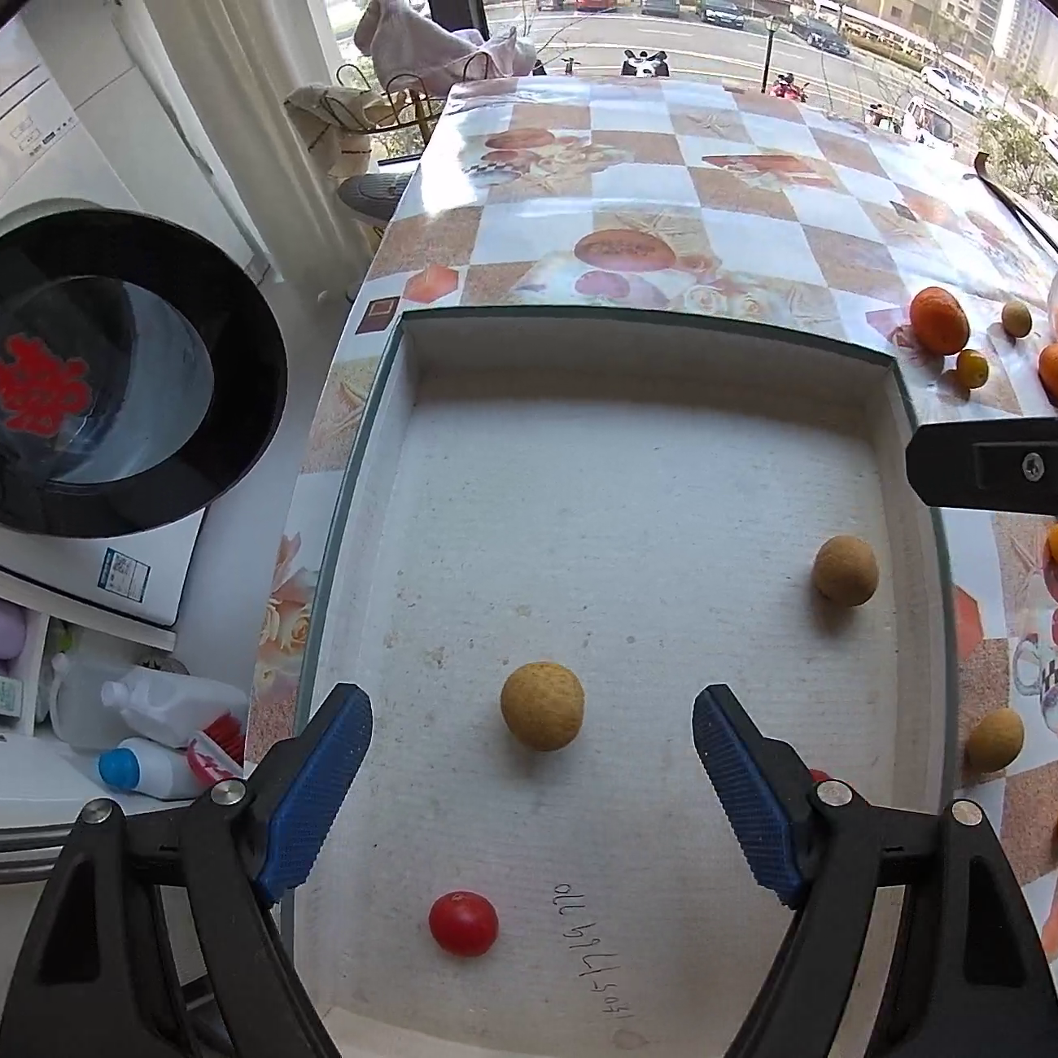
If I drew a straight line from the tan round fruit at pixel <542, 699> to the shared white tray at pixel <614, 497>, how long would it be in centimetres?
8.1 cm

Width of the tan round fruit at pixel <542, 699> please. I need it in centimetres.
2.4 cm

